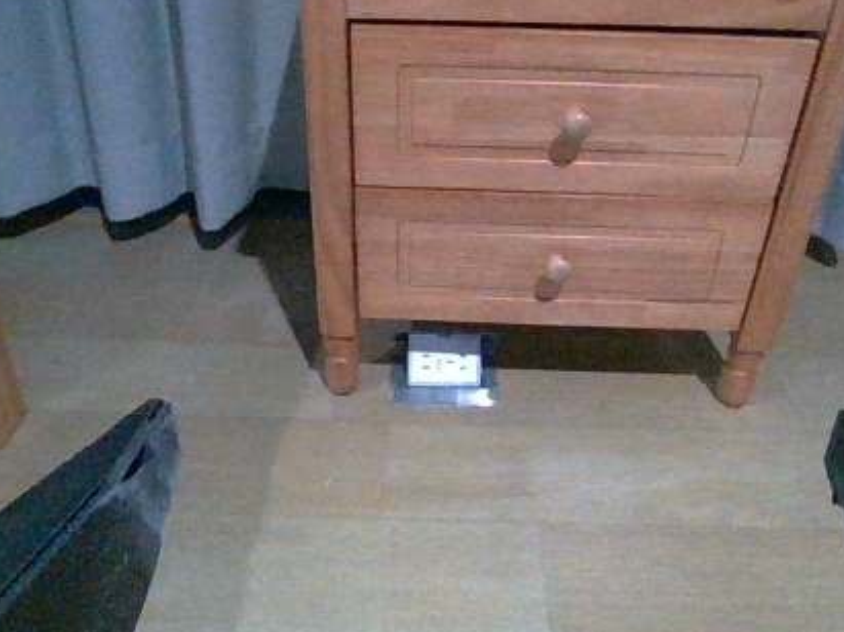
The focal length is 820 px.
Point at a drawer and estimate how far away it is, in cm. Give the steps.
Location: (461, 107)
Endpoints: (353, 104), (794, 119)
Apparent size = √((794 - 353)² + (119 - 104)²) = 441 px
True size ≈ 36.0 cm
Distance = focal length · true size / apparent size = 820 · 36.0 / 441 = 66.9 cm
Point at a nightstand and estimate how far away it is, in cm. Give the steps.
Location: (584, 62)
Endpoints: (308, 116), (840, 133)
Apparent size = √((840 - 308)² + (133 - 116)²) = 532 px
True size ≈ 43.5 cm
Distance = focal length · true size / apparent size = 820 · 43.5 / 532 = 67.0 cm
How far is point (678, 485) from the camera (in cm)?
78.1
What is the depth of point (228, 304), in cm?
102.9
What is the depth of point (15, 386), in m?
0.809
